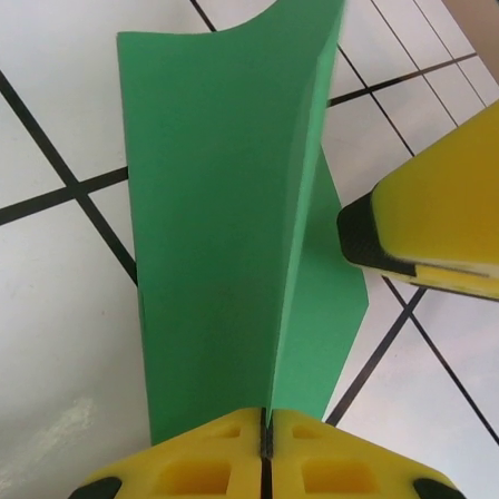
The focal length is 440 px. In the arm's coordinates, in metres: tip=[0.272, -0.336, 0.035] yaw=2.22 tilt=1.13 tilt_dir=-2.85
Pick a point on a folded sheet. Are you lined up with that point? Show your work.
Folded sheet: pixel (224, 212)
Where the gripper would land, going straight down: (204, 447)
Gap right in the picture ≈ -0.003 m
Gap up in the picture ≈ 0.071 m
Picture right, in the arm's axes = (cos(yaw), sin(yaw)) = (cos(2.22), sin(2.22)) = (-0.605, 0.797)
Picture up, in the arm's axes = (-sin(yaw), cos(yaw)) = (-0.797, -0.605)
Move = gap right × picture right + gap up × picture up = -0.003 × (-0.605, 0.797) + 0.071 × (-0.797, -0.605) = (-0.055, -0.045) m
Target = tip + move = (0.272, -0.336) + (-0.055, -0.045) = (0.217, -0.381) m
Length of the move = √((-0.055)² + (-0.045)²) = 0.071 m
Lined up (within 0.02 m)? 0.071 ≥ 0.02, so no
